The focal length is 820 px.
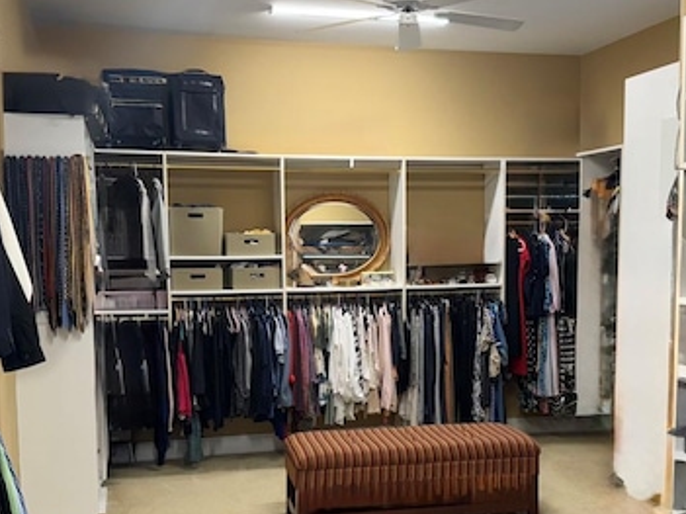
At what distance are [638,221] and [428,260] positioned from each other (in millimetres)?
2162

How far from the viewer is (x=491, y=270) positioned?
6.04m

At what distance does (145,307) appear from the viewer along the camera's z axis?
17.0 ft

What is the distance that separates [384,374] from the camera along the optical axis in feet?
18.2

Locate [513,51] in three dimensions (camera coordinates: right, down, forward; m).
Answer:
(1.29, -1.54, 6.24)

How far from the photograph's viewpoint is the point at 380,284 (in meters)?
5.78

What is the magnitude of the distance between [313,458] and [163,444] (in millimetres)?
1604

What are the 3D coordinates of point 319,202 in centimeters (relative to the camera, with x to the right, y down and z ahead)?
(-16, -39, 593)

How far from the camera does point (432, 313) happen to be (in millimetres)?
5647

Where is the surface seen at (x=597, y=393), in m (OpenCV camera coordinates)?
(1.82, 0.98, 5.72)

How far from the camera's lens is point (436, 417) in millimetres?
5642

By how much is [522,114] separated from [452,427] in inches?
112

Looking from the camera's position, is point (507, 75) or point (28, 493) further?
point (507, 75)

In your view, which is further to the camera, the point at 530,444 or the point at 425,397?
the point at 425,397

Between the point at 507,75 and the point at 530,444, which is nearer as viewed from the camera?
the point at 530,444

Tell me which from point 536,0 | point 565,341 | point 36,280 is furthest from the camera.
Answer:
point 565,341

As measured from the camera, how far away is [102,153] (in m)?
5.19

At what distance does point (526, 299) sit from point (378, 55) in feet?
6.82

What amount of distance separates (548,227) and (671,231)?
2.21 metres

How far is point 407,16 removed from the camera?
4337 millimetres

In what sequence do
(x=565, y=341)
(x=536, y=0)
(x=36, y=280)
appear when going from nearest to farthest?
(x=36, y=280) < (x=536, y=0) < (x=565, y=341)

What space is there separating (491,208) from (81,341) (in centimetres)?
326

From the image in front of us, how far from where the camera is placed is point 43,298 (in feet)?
12.6
